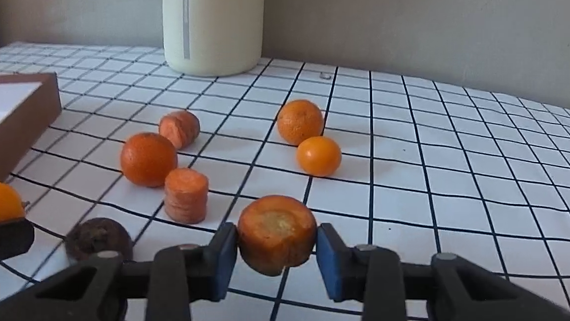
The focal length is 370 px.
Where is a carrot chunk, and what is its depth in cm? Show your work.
Location: (276, 234)
Edges: (276, 195), (276, 275)
Size in pixels = 275 - 195 = 80 px
Real size ≈ 3.0 cm
Distance = focal length * real size / size in pixels = 370 * 3.0 / 80 = 13.9 cm
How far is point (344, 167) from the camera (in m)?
0.301
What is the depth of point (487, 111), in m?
0.424
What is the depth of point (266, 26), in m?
0.539
